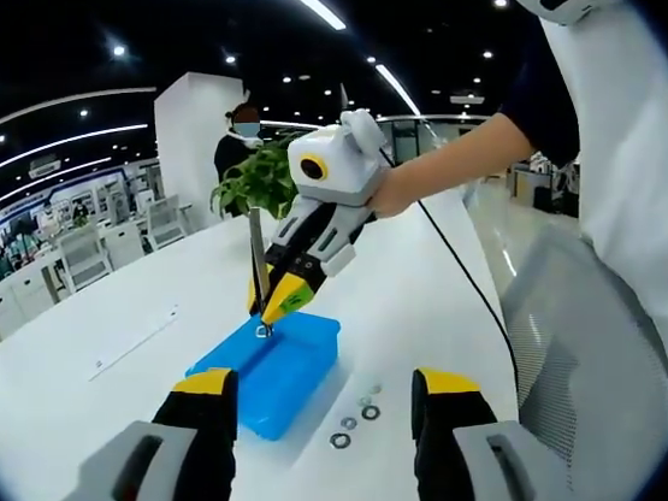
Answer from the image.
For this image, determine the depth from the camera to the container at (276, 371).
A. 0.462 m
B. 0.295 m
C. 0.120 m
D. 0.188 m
B
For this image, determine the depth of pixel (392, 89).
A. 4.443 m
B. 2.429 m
A
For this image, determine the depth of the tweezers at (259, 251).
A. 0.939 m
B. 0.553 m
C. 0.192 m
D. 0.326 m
C
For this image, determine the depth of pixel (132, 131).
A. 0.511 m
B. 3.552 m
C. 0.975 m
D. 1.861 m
B
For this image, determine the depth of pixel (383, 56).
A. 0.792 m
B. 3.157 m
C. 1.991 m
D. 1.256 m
B
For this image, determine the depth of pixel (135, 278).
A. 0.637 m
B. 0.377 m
A
